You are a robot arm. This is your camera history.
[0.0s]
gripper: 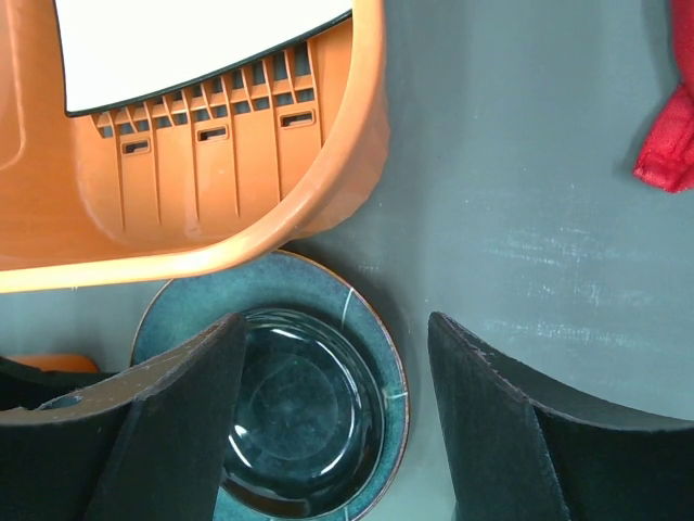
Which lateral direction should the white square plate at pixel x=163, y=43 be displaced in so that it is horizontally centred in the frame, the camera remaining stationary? right
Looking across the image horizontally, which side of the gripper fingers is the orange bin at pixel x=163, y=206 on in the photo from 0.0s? left
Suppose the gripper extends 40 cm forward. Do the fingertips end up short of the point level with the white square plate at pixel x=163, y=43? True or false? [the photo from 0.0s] False
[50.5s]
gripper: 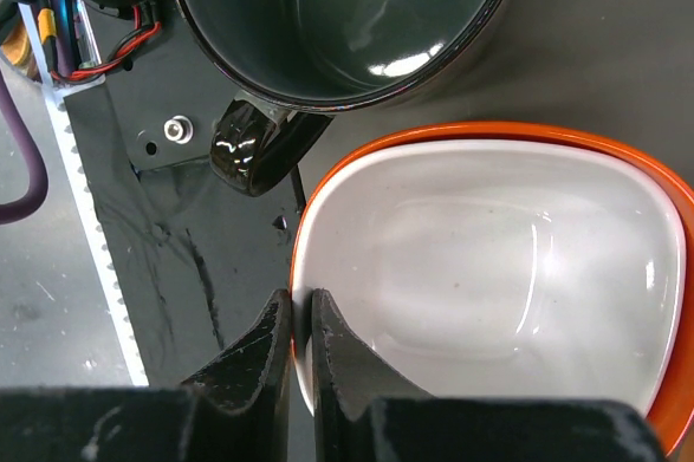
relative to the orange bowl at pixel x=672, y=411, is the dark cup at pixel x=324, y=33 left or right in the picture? left
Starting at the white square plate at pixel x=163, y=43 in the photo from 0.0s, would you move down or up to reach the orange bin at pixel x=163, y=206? down
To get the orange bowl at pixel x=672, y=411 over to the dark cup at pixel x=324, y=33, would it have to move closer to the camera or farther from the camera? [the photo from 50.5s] farther
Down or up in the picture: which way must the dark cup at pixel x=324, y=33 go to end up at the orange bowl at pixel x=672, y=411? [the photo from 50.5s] down
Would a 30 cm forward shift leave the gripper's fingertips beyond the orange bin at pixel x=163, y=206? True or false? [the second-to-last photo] True
